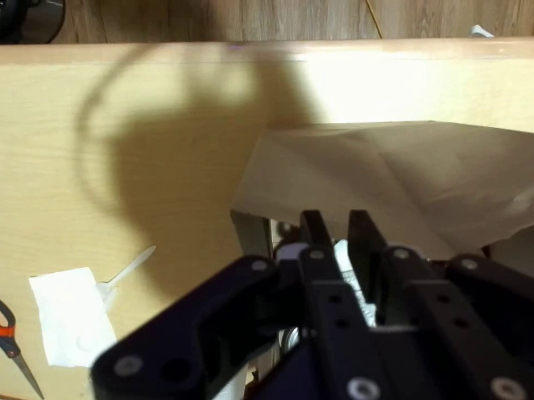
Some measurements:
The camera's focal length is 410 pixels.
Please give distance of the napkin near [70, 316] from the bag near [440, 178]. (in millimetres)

Approximately 608 millimetres.

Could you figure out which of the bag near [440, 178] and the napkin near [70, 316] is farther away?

I think the napkin.

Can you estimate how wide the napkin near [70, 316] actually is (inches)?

About 4 inches, judging by the image.

